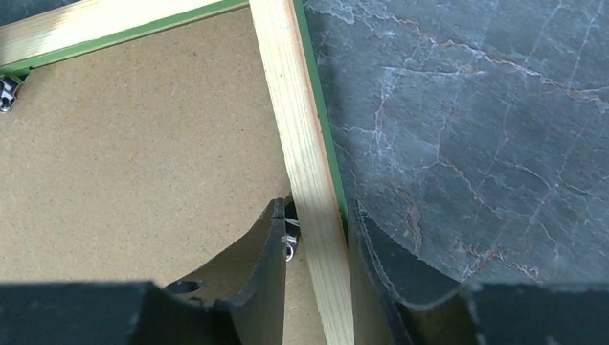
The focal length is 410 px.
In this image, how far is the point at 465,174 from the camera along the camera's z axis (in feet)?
0.492

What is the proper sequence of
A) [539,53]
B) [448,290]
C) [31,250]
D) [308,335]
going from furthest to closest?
[31,250]
[308,335]
[539,53]
[448,290]

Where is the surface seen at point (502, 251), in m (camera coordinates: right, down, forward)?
(0.074, 0.029, 0.151)

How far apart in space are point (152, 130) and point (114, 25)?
4.1 cm

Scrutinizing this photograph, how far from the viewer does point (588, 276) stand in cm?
14.5

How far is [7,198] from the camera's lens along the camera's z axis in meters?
0.183

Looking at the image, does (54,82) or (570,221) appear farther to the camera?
(54,82)

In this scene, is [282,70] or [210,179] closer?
[282,70]

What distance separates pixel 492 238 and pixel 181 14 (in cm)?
14.0

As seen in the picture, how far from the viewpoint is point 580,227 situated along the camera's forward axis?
0.144 metres

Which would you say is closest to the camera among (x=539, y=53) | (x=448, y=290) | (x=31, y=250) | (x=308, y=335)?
(x=448, y=290)

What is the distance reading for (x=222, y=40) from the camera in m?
0.152

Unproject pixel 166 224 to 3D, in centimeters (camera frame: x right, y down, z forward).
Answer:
(-5.5, 2.1, 16.8)

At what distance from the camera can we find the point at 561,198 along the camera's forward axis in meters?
0.144

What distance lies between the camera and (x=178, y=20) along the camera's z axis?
152mm

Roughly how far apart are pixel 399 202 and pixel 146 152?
10.1 centimetres

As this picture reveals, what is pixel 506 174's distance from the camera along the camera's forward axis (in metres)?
0.147

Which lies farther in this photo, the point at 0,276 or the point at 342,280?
the point at 0,276

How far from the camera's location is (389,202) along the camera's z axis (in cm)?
15.8

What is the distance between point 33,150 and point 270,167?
103mm

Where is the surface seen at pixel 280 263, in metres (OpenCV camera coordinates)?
(-0.006, 0.023, 0.108)

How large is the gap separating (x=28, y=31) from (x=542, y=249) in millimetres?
211

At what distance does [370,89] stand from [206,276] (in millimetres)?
99
